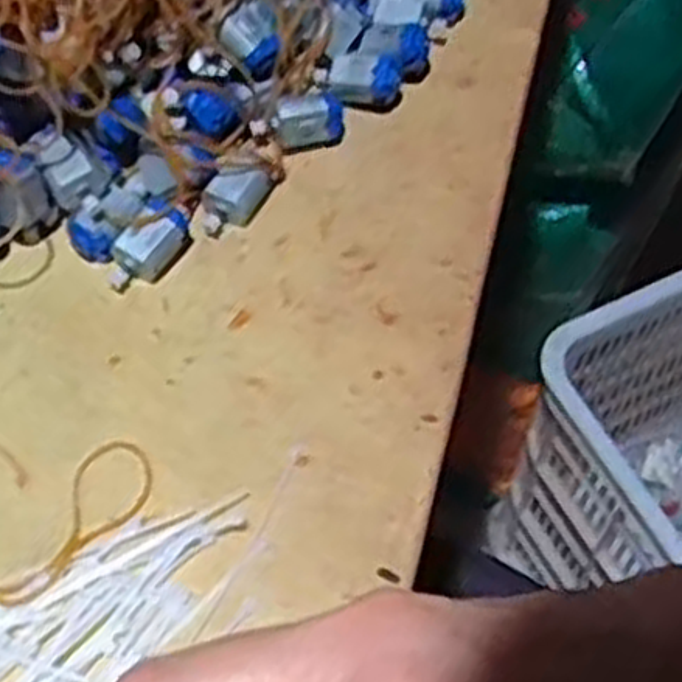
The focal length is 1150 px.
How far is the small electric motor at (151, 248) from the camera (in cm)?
42.6
